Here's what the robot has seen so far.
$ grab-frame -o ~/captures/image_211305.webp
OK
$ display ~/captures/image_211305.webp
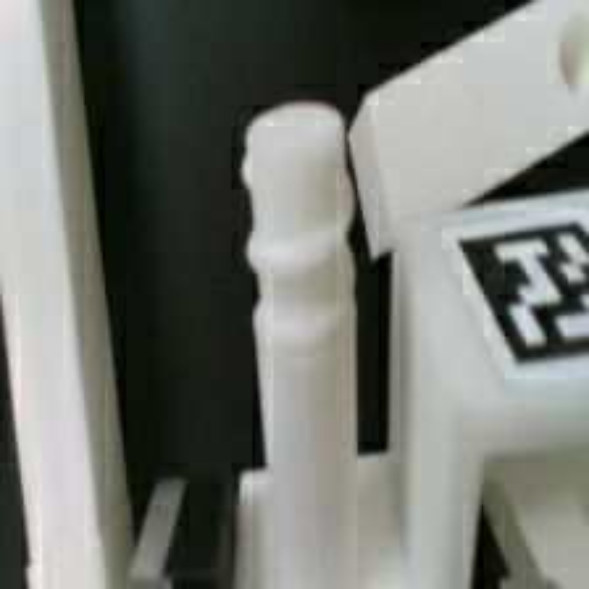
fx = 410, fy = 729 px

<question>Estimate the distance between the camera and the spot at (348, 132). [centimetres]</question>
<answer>17.0</answer>
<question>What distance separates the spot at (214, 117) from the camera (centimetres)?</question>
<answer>16.5</answer>
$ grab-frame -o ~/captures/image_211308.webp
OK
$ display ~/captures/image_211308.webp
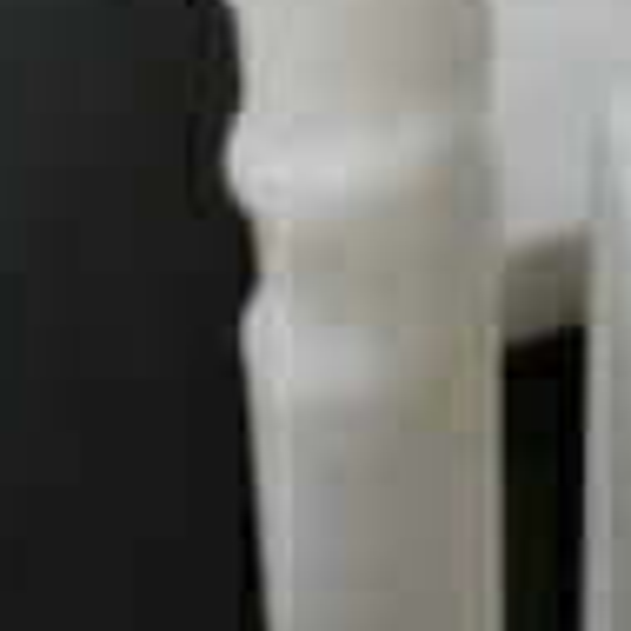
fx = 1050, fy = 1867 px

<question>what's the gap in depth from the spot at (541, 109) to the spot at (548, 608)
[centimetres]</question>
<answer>2.1</answer>
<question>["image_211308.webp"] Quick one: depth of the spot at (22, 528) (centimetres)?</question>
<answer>13.8</answer>
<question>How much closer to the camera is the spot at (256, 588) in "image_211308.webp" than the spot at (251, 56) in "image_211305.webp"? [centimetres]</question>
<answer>2.6</answer>
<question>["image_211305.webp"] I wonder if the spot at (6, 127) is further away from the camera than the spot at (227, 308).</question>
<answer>no</answer>
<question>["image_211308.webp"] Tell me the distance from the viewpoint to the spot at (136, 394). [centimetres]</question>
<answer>14.3</answer>
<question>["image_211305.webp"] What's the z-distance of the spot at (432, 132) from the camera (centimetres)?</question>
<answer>14.1</answer>
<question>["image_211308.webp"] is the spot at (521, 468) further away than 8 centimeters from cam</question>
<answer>yes</answer>
